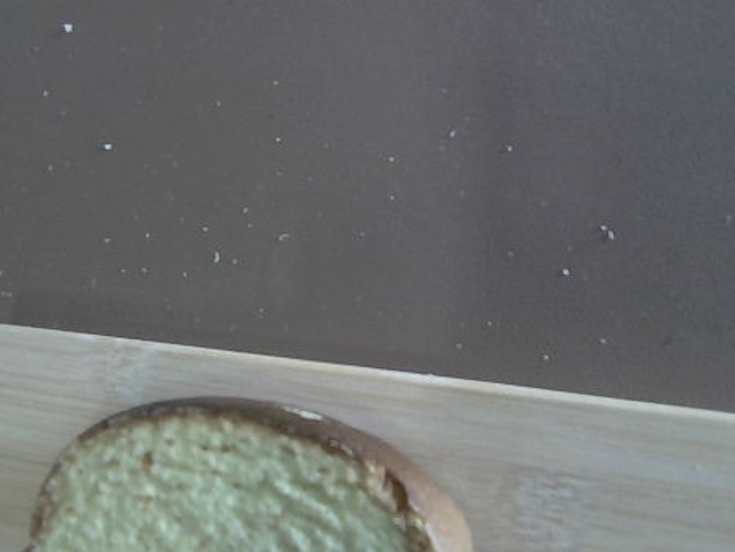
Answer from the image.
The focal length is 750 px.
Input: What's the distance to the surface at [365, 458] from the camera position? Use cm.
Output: 16.1 cm
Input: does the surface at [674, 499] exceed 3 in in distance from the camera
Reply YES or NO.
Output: YES
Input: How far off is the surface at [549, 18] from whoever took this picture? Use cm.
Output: 20.0 cm
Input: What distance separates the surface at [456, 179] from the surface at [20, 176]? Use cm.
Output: 14.0 cm
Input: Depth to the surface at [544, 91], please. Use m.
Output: 0.198 m
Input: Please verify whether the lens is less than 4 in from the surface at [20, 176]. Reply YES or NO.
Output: NO
